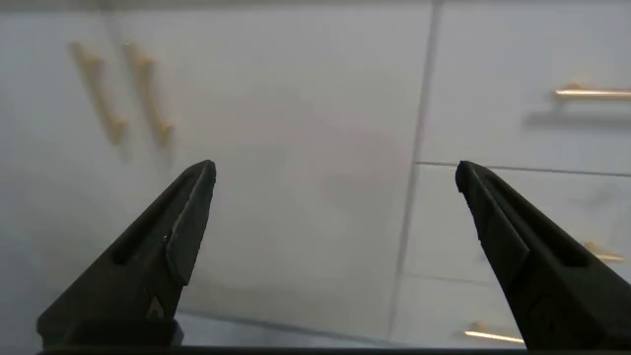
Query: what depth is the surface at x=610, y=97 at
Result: Approx. 32.3 centimeters.
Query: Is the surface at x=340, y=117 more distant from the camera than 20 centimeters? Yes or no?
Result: Yes.
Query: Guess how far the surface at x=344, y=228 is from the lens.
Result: Approx. 49.7 centimeters.
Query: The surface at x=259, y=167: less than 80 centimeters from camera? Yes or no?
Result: Yes.
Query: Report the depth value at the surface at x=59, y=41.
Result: Approx. 41.7 centimeters.
